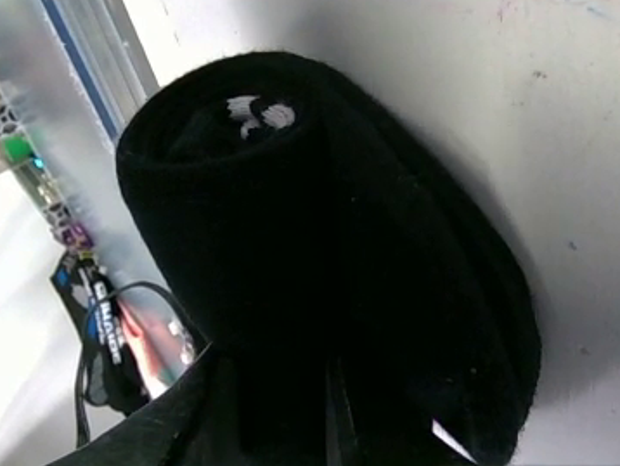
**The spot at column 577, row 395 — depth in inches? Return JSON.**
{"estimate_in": 4.4}

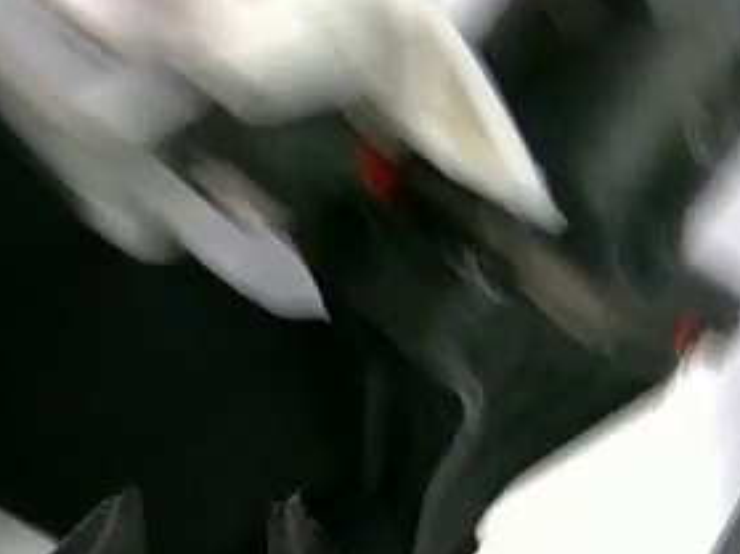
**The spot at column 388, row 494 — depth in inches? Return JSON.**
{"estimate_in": 9.9}

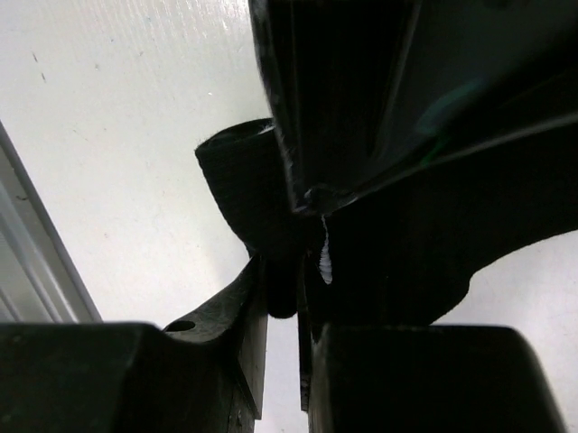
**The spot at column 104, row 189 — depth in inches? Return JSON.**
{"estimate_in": 6.7}

